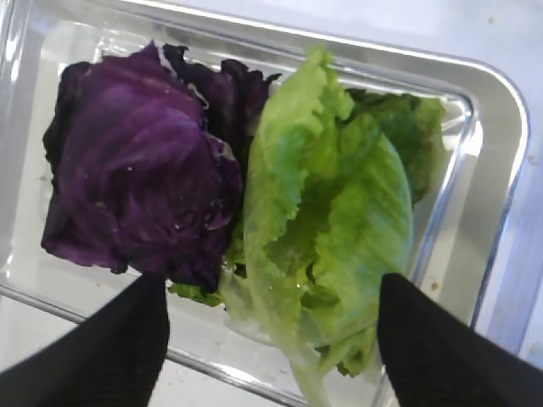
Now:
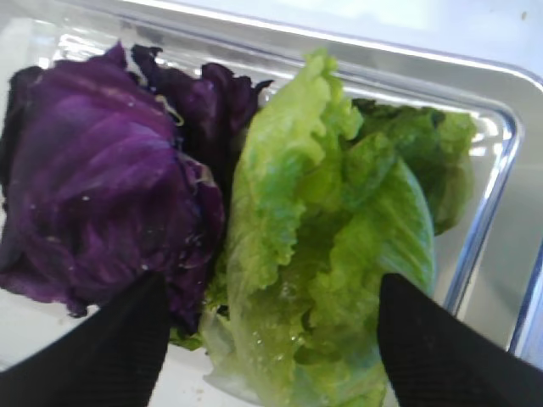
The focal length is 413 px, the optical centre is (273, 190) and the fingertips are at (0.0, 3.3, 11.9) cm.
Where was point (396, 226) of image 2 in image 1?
[380, 188]
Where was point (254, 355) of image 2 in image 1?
[267, 299]
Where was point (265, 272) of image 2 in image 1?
[276, 226]
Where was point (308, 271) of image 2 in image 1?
[311, 231]
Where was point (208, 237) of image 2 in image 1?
[228, 203]
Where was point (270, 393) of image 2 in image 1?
[280, 331]
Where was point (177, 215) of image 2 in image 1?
[204, 183]
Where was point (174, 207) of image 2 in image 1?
[201, 176]
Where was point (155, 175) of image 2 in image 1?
[186, 150]
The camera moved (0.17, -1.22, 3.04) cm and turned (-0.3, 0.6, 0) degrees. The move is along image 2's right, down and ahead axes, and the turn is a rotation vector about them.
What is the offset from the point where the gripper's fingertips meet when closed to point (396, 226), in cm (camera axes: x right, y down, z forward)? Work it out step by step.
Match in image 1: (380, 188)
Lens distortion: small
Corrected for the turn = (380, 188) rotated by (0.3, -0.6, 0) degrees = (375, 186)
Shift in y = 186 − 226 = -40 px
Pixels from centre = 186 − 190 = -4 px
Depth = (focal length × move down − pixels from centre × move ahead) / shift = (413 × (-1.22) − (-4) × 3.04) / (-40) = (-503.86 − (-12.16)) / (-40) = -491.7 / (-40) = 12.3 cm
Right of the camera = (x − centre x) × depth / focal length = (396 − 273) × 12.3 / 413 = 3.7 cm
Down from the camera = (y − centre y) × depth / focal length = (226 − 190) × 12.3 / 413 = 1.1 cm
Offset = (right, down, depth) − fingertips = (3.7, 1.1, 12.3) − (0.0, 3.3, 11.9) = (3.7, -2.2, 0.4) cm
Would closing now pinch that exact spot? no
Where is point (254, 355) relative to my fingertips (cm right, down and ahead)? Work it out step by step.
Match in image 1: (267, 299)
Lens distortion: small
Corrected for the turn = (267, 299) rotated by (0.3, -0.6, 0) degrees = (263, 297)
Shift in y = 297 − 355 = -58 px
Pixels from centre = 297 − 190 = 107 px
Depth = (focal length × move down − pixels from centre × move ahead) / shift = (413 × (-1.22) − 107 × 3.04) / (-58) = (-503.86 − 325.28) / (-58) = -829.14 / (-58) = 14.3 cm
Right of the camera = (x − centre x) × depth / focal length = (254 − 273) × 14.3 / 413 = -0.7 cm
Down from the camera = (y − centre y) × depth / focal length = (355 − 190) × 14.3 / 413 = 5.7 cm
Offset = (right, down, depth) − fingertips = (-0.7, 5.7, 14.3) − (0.0, 3.3, 11.9) = (-0.7, 2.4, 2.4) cm
Would closing now pinch that exact spot? no
